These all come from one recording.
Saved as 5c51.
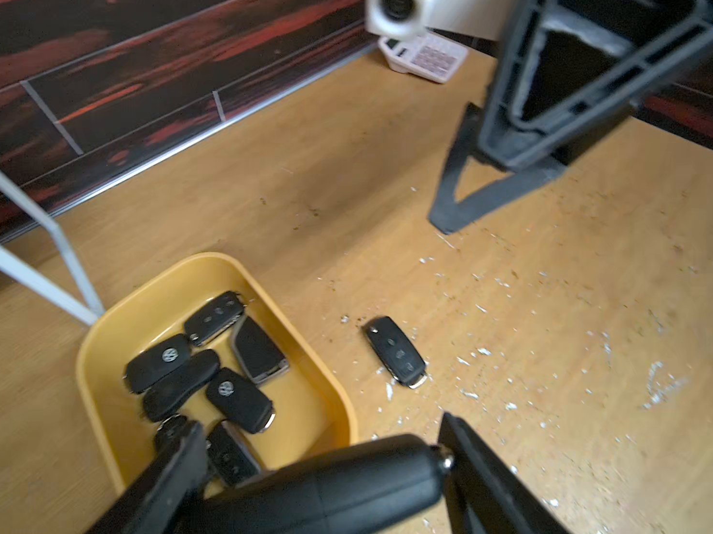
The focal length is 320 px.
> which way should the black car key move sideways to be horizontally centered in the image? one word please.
Right.
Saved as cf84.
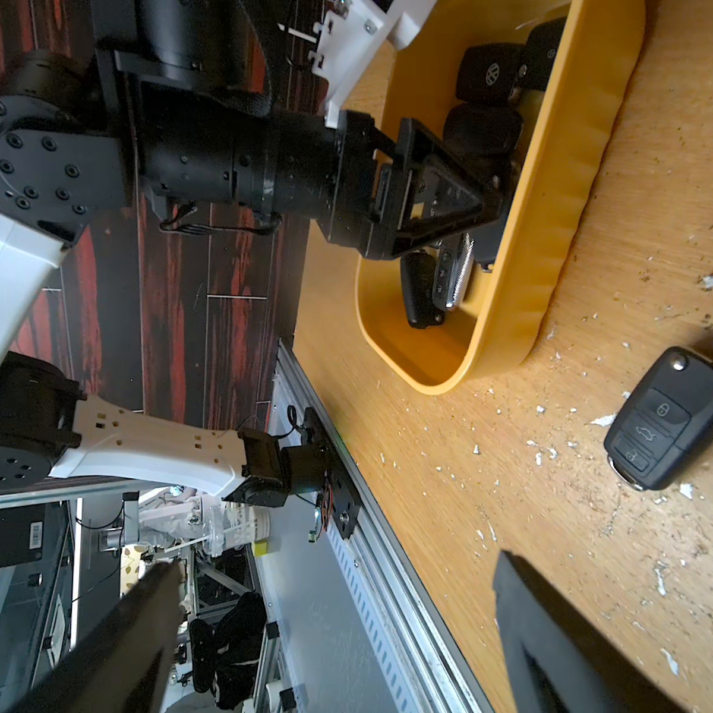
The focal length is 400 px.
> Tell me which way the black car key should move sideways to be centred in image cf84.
Left.
